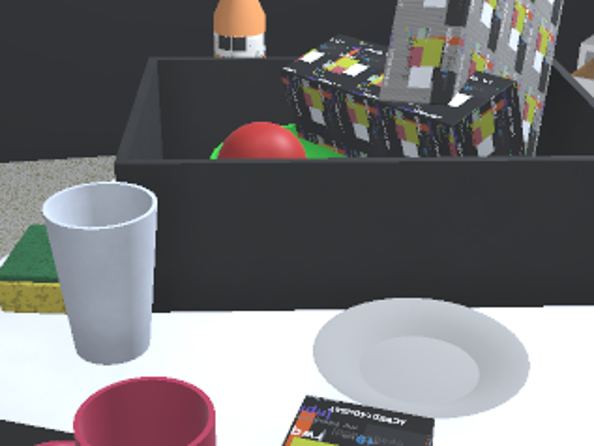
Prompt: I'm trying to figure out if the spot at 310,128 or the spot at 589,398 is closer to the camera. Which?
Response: spot at 589,398

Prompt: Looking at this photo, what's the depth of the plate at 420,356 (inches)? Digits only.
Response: 26.0

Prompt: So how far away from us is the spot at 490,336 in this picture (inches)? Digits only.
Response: 26.4

